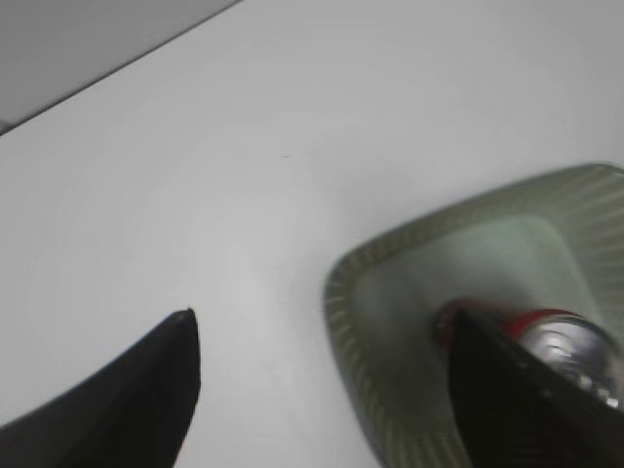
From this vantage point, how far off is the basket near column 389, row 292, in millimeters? 358 mm
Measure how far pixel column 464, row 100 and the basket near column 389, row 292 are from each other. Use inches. 6.4 in
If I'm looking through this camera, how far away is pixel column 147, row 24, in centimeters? 38.1 cm
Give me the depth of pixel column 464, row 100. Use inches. 15.0 in
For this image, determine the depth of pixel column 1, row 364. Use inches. 13.9 in
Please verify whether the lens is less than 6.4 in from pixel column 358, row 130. No
